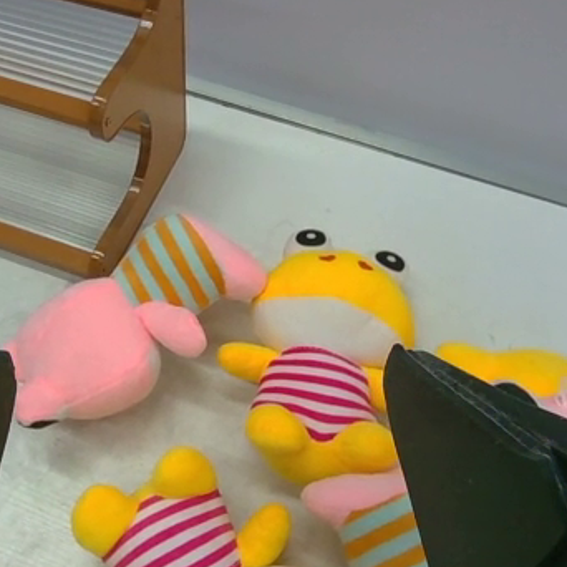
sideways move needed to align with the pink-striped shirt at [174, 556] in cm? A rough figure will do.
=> 1 cm left.
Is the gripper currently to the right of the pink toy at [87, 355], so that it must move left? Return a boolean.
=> true
